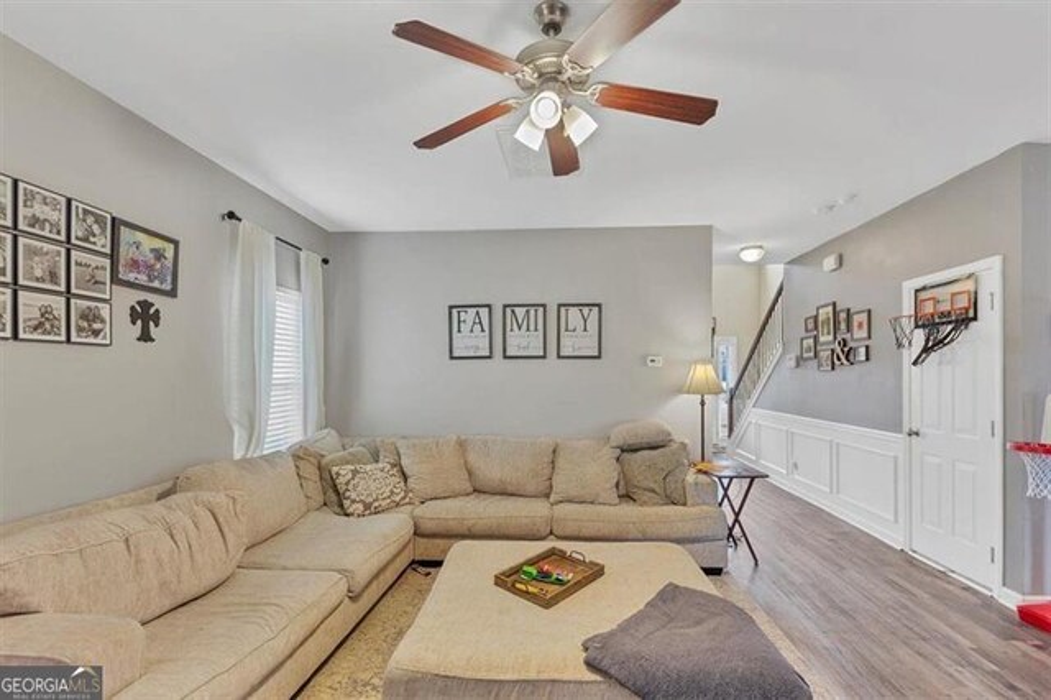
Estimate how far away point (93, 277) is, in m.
2.182
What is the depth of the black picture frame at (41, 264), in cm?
196.4
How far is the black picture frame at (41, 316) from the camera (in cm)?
197.9
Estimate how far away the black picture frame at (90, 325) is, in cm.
215.6
